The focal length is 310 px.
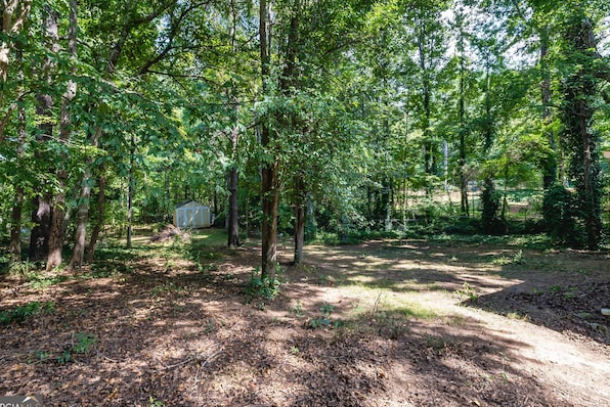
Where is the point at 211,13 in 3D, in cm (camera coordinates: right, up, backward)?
(-241, 488, -784)

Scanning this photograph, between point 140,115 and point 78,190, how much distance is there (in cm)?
468

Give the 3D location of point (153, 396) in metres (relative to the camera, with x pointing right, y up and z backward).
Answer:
(-1.25, -1.59, -2.57)

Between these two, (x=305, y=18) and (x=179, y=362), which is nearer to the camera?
(x=179, y=362)

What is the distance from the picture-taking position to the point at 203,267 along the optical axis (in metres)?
7.85

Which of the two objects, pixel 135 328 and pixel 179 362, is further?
pixel 135 328

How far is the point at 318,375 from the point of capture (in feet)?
9.84

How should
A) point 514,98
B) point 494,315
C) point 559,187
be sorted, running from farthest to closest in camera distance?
point 559,187
point 514,98
point 494,315

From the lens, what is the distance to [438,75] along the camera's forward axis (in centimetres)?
1963

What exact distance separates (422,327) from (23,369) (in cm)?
437

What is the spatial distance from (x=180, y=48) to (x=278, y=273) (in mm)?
5590

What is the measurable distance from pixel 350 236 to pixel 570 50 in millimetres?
11108

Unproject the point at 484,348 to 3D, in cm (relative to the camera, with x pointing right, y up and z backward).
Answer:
(208, -168, -361)

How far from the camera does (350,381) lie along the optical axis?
9.48 ft

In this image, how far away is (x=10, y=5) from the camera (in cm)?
337

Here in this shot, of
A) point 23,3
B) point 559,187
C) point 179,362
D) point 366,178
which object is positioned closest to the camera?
point 179,362

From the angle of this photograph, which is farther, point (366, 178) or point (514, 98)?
point (514, 98)

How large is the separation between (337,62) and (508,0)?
967cm

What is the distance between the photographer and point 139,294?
210 inches

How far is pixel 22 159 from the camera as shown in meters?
3.96

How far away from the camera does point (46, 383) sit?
258cm

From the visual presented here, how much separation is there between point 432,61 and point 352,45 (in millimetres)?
16886

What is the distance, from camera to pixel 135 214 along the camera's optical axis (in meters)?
13.7
